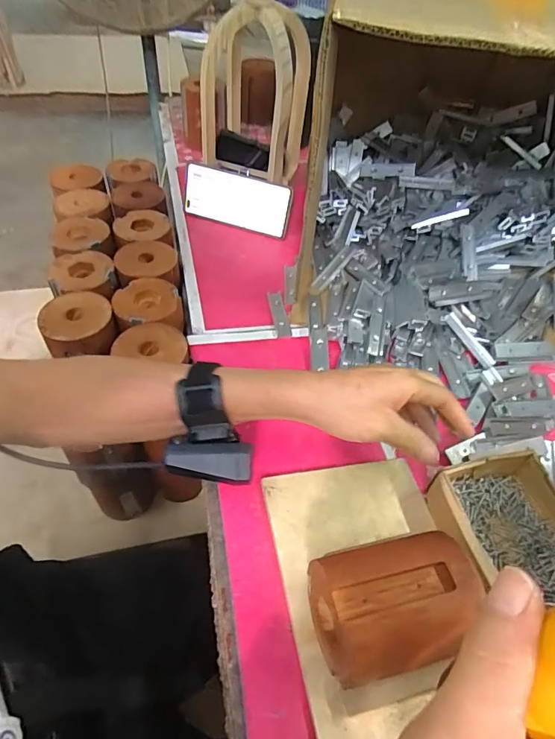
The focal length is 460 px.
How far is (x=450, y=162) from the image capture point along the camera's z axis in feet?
2.171

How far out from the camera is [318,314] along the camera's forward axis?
0.570 meters

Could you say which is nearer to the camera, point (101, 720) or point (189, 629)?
point (101, 720)

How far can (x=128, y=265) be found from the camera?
1.900ft

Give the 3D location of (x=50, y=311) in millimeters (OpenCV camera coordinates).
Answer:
(-257, -66, 515)

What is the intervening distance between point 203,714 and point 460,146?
794 millimetres

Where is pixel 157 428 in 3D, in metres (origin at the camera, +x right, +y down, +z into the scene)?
(-0.096, 0.048, 0.366)

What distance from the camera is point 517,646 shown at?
144 millimetres

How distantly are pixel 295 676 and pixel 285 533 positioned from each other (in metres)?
0.103

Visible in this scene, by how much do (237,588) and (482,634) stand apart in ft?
0.825

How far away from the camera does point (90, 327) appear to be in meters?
0.508

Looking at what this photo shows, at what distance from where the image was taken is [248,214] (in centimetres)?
68.7

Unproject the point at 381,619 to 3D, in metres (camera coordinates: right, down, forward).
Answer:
(0.064, 0.154, 0.281)

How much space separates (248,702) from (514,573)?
24.7 cm

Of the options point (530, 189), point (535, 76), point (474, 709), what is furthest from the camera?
point (530, 189)

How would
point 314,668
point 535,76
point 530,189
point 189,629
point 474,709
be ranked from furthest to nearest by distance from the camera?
point 530,189 → point 535,76 → point 189,629 → point 314,668 → point 474,709

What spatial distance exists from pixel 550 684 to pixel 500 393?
1.293ft

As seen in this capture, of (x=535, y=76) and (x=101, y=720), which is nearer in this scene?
(x=101, y=720)

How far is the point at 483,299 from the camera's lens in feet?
1.934

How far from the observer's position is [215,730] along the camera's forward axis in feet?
1.504

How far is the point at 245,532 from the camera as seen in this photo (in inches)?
15.52

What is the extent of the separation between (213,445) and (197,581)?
256 mm

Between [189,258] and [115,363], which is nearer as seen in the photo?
[115,363]
